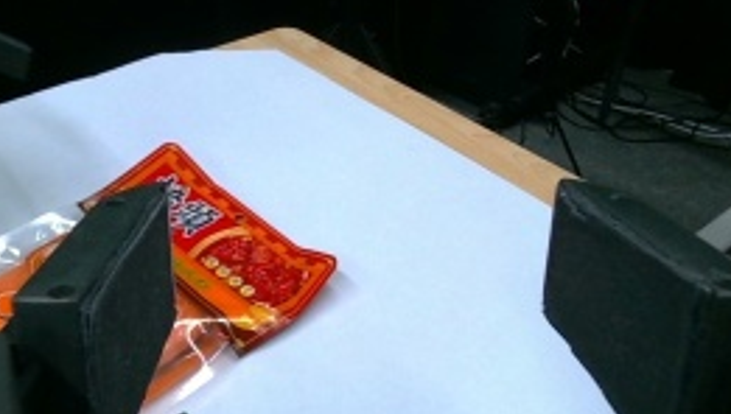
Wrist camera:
Looking at this photo, what's the depth of the surface at (152, 93)? ~573 mm
Identify whichever of the surface at (480, 174) and the orange packet at (205, 227) lies farther from the camera. the surface at (480, 174)
Is the surface at (88, 186) more distant from the camera than 800 mm? Answer yes or no. no
Now determine: the surface at (149, 216) or the surface at (712, 1), which is farther from the camera? the surface at (712, 1)
Is the surface at (135, 26) nearer the camera than the surface at (99, 398) is? Answer yes or no. no
Straight-line distance, the surface at (480, 174) to the orange packet at (205, 227)? ~221 mm
